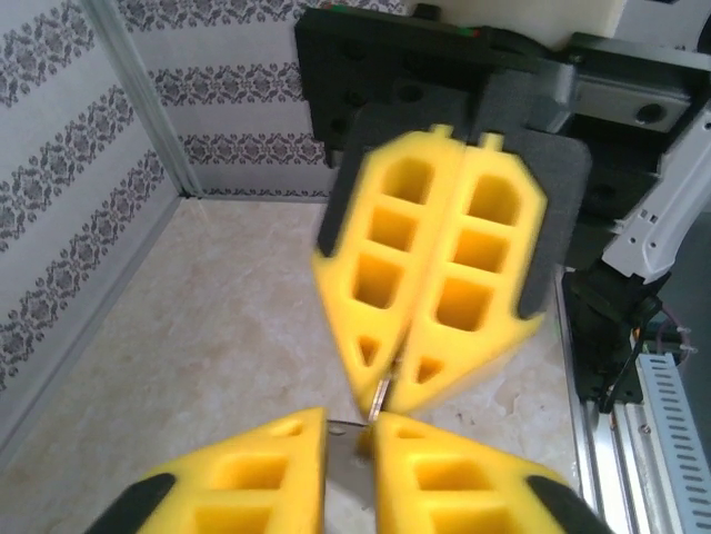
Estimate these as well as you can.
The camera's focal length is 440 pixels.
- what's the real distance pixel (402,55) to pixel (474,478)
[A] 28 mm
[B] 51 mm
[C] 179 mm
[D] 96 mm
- D
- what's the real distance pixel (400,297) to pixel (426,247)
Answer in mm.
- 12 mm.
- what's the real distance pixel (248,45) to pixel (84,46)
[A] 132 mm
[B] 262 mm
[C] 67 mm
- B
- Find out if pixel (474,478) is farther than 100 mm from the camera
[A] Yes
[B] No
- B
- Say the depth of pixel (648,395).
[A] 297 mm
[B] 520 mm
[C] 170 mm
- B
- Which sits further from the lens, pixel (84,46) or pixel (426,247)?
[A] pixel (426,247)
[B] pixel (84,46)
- B
